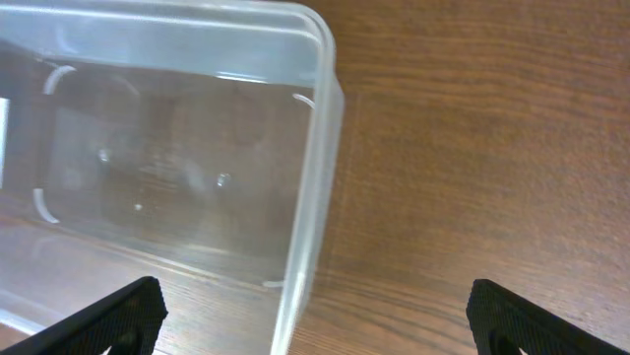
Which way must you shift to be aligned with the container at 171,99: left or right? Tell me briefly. Hmm, left.
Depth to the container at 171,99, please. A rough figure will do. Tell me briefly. The camera is 27 cm from the container at 171,99.
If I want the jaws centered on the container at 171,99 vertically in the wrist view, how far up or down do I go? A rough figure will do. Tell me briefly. About 2 cm up.
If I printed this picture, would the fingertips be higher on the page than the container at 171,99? No.
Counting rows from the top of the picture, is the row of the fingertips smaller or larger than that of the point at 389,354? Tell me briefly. The row number is smaller for the fingertips.
